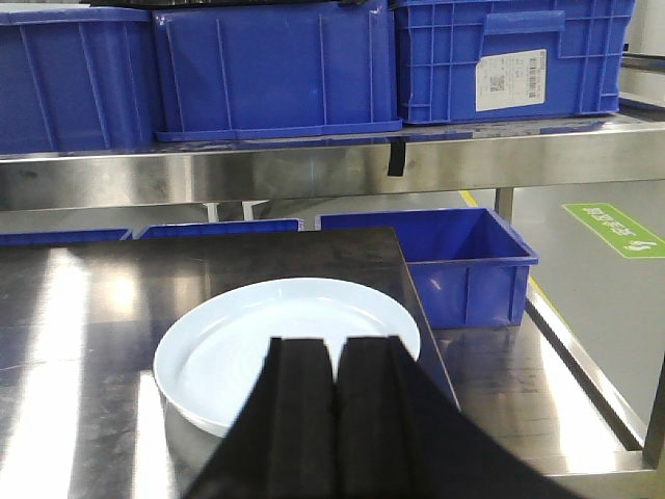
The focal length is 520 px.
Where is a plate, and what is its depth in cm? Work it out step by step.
Position in the image: (211, 353)
Endpoints: (160, 389), (390, 297)
Size in pixels = √((390 - 160)² + (389 - 297)²) = 248 px
Physical size ≈ 18.5 cm
Depth = focal length × physical size / size in pixels = 520 × 18.5 / 248 = 38.8 cm
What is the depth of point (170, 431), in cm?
31.9
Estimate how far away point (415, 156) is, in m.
0.585
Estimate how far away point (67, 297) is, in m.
0.493
